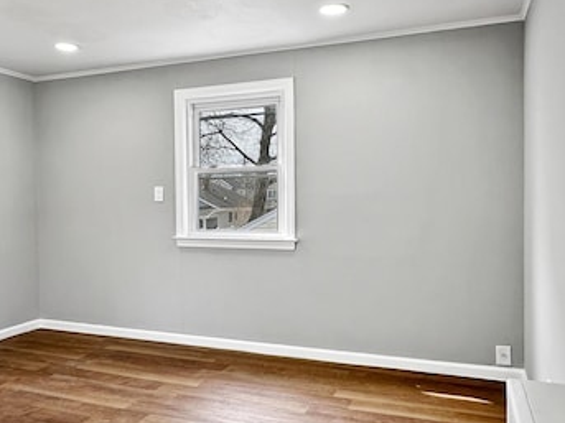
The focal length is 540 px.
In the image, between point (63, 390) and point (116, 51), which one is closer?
point (63, 390)

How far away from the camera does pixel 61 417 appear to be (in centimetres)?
292

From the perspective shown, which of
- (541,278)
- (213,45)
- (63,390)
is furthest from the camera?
(213,45)

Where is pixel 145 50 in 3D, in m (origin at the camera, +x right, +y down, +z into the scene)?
(-1.05, -1.23, 4.01)

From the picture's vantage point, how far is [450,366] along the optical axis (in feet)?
12.4

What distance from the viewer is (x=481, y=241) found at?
371 cm

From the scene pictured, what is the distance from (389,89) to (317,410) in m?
2.19

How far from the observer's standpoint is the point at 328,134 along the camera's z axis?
13.1 ft

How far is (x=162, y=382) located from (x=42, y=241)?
7.08 ft

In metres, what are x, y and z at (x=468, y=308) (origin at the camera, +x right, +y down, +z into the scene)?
(1.23, 0.65, 3.75)

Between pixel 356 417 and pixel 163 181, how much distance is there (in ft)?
7.92

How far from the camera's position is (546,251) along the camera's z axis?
2.59 m

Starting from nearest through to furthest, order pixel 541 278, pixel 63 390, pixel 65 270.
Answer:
pixel 541 278 < pixel 63 390 < pixel 65 270

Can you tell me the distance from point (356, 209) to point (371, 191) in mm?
166

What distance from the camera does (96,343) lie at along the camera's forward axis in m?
4.42

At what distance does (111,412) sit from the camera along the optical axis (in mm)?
3013

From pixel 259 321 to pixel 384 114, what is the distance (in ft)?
5.96

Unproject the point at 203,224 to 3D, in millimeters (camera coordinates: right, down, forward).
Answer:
(-669, 111, 4401)

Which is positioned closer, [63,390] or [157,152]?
[63,390]

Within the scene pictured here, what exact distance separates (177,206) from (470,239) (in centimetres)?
222

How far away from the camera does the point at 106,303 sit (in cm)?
464

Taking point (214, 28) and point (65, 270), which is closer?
point (214, 28)

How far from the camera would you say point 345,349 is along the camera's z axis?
4.00m
